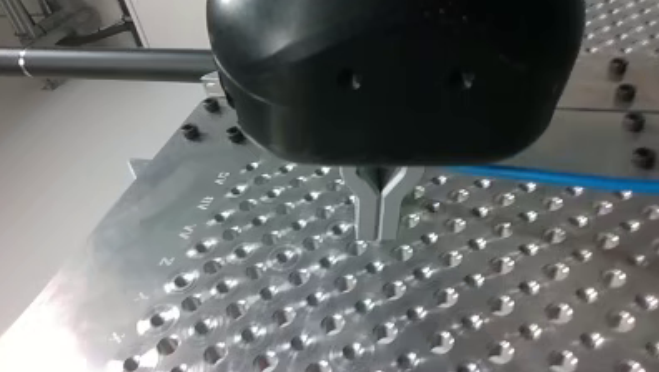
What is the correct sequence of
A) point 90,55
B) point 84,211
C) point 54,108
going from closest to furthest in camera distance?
1. point 90,55
2. point 84,211
3. point 54,108

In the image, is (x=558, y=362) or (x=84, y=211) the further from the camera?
(x=84, y=211)

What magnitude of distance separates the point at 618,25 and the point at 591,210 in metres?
0.192

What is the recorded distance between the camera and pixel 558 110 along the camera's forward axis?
0.917ft

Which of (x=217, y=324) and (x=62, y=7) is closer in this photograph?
(x=217, y=324)

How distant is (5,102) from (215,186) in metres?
2.169

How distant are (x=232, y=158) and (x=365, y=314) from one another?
131mm

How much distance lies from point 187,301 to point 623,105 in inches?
9.65

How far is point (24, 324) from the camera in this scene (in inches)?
8.35

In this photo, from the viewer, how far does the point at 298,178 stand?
0.865 feet

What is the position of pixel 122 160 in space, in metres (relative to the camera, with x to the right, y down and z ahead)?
(-0.660, -0.082, 1.631)

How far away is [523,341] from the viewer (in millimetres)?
176

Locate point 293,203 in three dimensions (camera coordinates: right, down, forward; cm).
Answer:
(-1.8, 0.9, 24.8)

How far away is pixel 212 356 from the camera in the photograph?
188 mm

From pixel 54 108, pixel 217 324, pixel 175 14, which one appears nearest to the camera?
pixel 217 324

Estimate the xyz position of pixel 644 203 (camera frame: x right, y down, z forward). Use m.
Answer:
(0.136, 0.008, 0.218)

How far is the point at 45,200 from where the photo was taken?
153.5cm

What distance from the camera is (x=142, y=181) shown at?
0.278m

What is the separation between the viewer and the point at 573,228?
0.697 ft

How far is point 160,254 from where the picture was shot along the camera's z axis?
23.3 cm

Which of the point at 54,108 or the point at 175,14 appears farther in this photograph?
the point at 54,108

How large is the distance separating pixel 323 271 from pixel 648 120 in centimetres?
18.9

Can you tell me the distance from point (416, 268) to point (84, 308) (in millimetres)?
141
